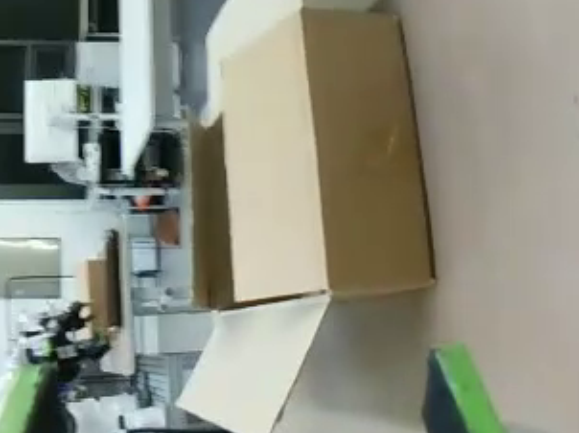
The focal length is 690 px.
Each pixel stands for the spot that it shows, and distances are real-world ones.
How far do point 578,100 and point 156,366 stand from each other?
2.269 metres

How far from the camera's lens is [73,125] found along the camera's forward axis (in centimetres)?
496.1

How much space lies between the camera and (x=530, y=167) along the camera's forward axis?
466 mm

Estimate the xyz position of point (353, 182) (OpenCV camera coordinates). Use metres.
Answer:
(0.053, -0.027, 0.565)

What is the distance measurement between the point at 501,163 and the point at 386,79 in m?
0.148

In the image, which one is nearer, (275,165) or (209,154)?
(275,165)

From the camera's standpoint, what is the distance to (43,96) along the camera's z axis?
16.095ft

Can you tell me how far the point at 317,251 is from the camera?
0.549 m

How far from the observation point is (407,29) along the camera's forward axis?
61.3 centimetres

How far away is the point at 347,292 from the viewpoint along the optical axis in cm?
54.7

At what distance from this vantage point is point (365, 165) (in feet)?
1.878

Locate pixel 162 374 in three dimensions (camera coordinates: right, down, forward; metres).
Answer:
(-0.454, 0.579, 2.451)

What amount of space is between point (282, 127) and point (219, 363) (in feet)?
0.985

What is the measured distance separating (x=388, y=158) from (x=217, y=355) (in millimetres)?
336

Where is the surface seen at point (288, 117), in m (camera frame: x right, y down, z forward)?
(0.000, -0.083, 0.585)

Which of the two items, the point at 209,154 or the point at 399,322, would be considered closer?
the point at 399,322

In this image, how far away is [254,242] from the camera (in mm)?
612

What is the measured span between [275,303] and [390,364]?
4.98 inches

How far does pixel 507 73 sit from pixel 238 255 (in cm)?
28.9

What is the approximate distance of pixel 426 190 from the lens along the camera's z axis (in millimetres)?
594
